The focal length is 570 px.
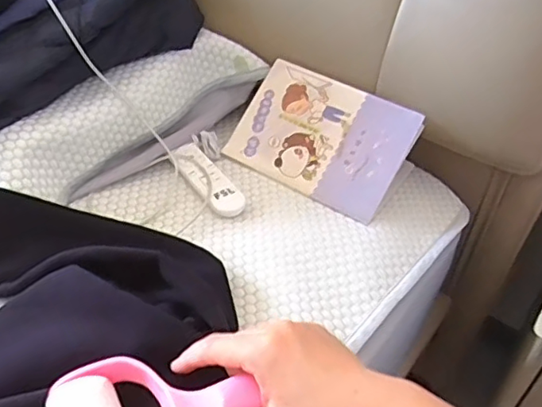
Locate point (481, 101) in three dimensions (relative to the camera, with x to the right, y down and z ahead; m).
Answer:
(0.226, -0.110, 0.608)

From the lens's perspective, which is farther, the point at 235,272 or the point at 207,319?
the point at 235,272

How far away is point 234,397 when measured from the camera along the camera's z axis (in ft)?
1.17

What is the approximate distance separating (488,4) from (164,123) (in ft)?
1.21

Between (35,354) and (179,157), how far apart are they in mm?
297

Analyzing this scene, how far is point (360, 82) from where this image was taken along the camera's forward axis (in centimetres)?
67.4

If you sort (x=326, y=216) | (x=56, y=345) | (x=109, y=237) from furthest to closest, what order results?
(x=326, y=216) → (x=109, y=237) → (x=56, y=345)

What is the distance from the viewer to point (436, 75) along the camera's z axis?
0.62m

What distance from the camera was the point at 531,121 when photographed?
1.939ft

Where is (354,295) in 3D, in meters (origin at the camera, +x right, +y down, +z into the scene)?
(0.082, 0.090, 0.551)

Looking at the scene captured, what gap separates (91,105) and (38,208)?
0.420 ft

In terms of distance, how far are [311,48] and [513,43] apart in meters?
0.23

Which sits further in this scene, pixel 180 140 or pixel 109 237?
pixel 180 140

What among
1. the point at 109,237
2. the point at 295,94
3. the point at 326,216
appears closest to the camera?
the point at 109,237

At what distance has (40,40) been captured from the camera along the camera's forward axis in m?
0.55

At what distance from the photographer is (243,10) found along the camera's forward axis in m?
0.71

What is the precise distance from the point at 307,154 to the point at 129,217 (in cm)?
21.5

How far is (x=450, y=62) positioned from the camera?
1.968 feet

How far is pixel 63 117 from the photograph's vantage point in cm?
57.5

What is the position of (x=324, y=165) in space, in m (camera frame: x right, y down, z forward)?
(0.062, -0.044, 0.653)

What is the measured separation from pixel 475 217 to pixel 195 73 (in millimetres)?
423

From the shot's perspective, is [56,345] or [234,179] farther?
[234,179]

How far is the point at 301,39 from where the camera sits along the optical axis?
2.271 feet
